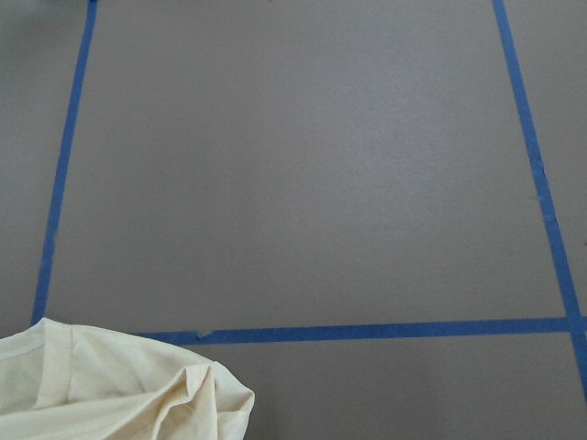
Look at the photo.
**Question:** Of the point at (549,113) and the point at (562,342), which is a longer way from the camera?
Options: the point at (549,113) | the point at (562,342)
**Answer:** the point at (549,113)

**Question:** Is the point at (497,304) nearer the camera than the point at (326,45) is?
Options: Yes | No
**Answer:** Yes

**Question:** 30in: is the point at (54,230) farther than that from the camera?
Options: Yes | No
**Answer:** No

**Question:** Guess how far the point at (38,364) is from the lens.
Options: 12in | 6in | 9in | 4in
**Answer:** 12in

